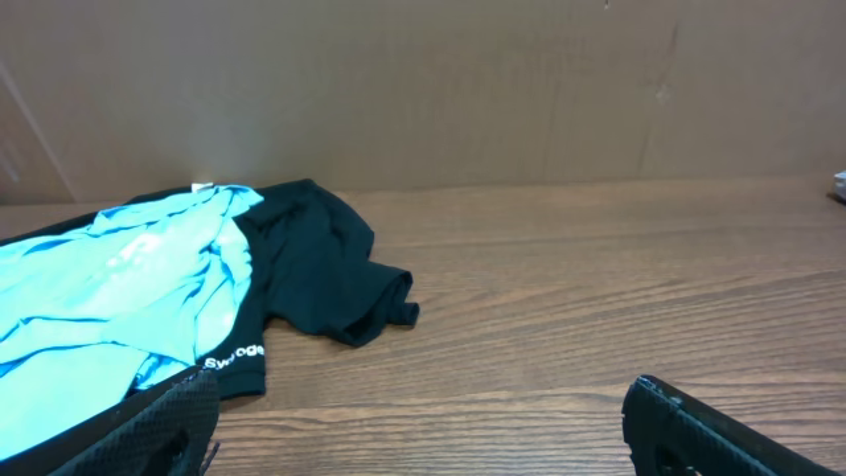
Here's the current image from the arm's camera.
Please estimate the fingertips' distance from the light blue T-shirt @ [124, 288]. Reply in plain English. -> The light blue T-shirt @ [124, 288] is located 370mm from the end effector's fingertips.
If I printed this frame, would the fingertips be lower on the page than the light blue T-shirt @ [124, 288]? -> Yes.
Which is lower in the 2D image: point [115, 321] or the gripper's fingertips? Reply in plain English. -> In the 2D image, the gripper's fingertips appear lower than point [115, 321].
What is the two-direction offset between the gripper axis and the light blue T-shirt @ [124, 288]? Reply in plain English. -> The alignment correction needed for the light blue T-shirt @ [124, 288] in gripper coordinates is 256mm to the left and 125mm down.
